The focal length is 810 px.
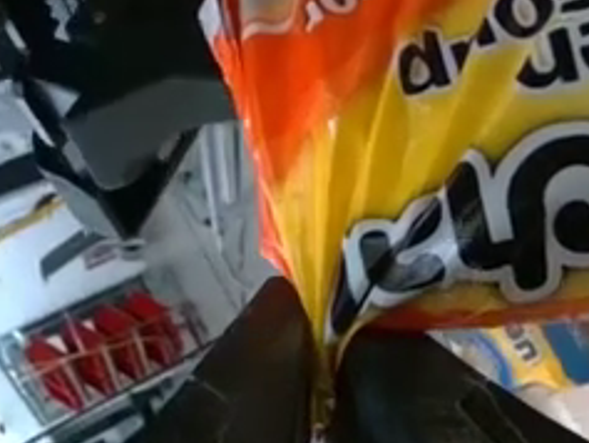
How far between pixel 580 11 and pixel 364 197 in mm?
29

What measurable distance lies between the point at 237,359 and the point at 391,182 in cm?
2.4

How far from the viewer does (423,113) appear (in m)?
0.084

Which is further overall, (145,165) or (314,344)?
(145,165)

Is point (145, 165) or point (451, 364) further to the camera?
point (145, 165)

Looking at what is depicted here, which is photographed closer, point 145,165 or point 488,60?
point 488,60

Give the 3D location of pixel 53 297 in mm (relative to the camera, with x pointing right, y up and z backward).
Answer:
(-1439, -450, -4754)

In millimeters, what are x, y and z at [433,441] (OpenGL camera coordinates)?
(11, -17, -65)

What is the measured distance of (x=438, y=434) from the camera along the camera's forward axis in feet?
0.217

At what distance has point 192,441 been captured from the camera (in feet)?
0.206

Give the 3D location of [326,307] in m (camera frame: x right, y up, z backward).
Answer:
(0.003, -0.009, -0.090)

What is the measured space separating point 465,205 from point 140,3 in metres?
0.091

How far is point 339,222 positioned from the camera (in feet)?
0.277

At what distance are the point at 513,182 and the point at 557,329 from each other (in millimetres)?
296

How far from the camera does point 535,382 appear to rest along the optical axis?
0.366m

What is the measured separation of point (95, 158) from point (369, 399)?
0.094 m

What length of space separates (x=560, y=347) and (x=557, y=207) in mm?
293

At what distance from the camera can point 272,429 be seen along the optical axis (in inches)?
2.56

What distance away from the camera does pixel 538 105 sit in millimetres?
80

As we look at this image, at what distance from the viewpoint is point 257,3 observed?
9.7 centimetres

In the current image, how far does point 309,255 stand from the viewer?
3.38 inches
